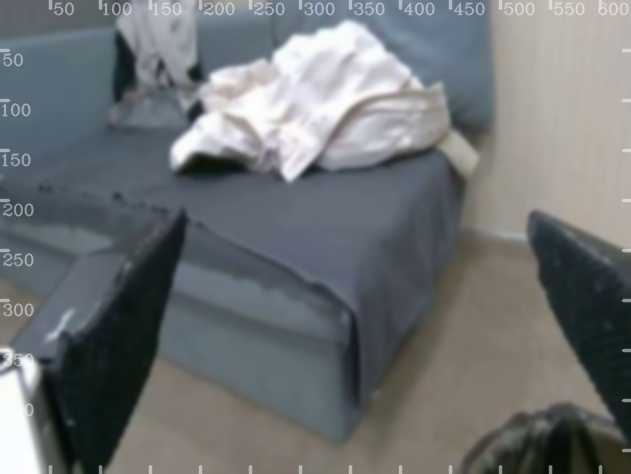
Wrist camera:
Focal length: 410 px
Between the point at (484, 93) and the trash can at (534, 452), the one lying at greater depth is the point at (484, 93).
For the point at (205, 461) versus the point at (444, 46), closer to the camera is the point at (205, 461).
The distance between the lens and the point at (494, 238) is 1220 mm.
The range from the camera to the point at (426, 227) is 813 mm.
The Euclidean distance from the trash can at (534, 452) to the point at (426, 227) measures 457 mm.
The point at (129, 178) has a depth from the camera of 973 mm.
